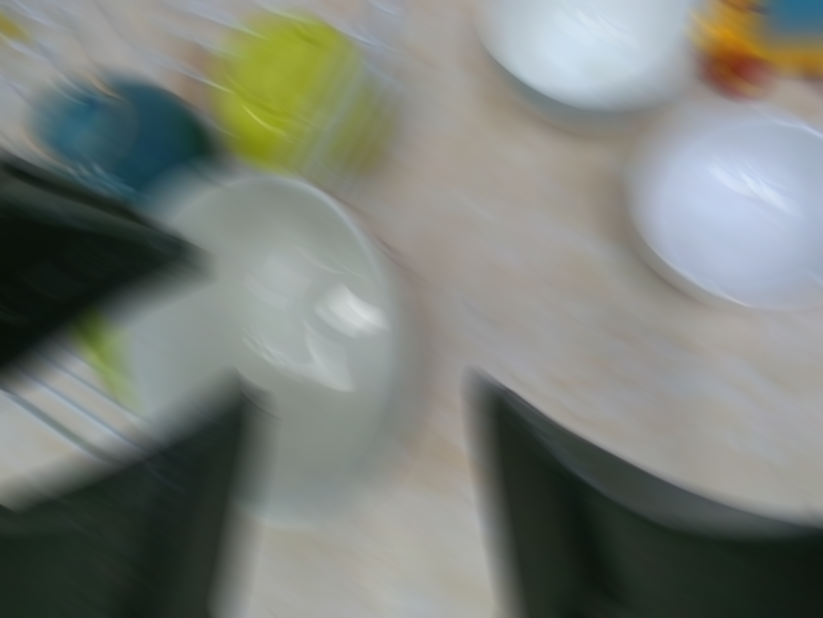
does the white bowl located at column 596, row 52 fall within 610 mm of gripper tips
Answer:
Yes.
